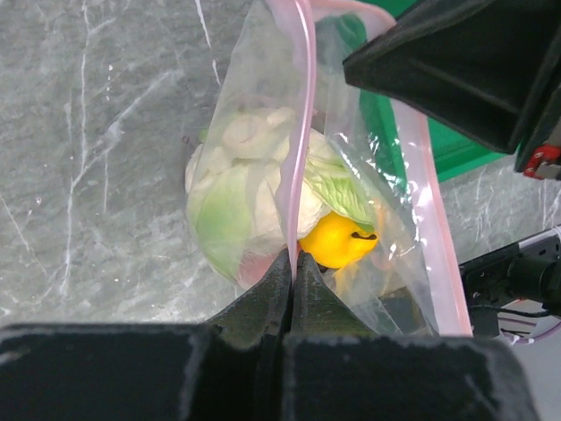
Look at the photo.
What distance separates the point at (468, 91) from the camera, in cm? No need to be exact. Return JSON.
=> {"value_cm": 14}
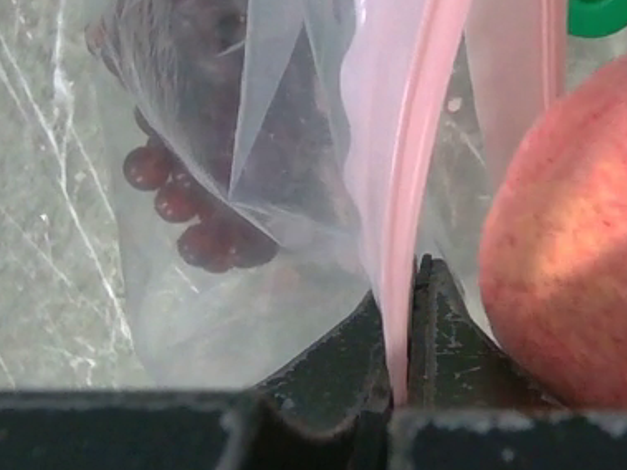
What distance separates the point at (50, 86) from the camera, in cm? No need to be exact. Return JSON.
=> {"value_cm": 44}
